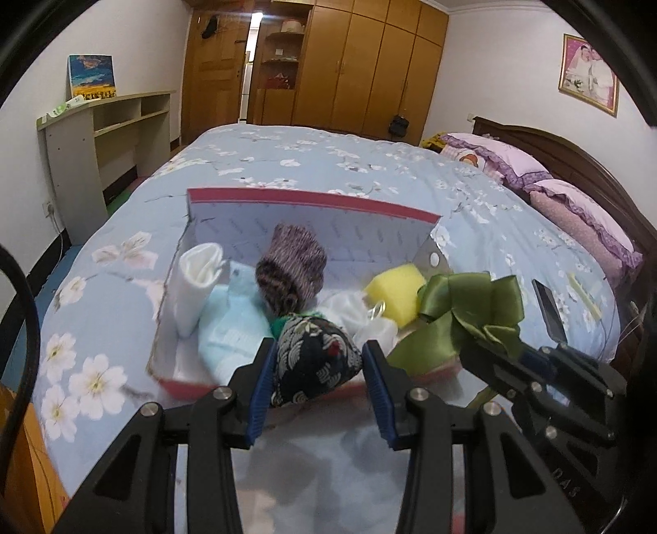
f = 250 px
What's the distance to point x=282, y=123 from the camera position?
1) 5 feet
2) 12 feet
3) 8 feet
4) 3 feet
3)
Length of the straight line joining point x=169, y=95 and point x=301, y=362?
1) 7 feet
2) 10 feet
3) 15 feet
1)
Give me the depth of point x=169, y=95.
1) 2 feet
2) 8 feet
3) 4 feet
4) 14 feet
3)
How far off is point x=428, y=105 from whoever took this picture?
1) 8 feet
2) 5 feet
1)
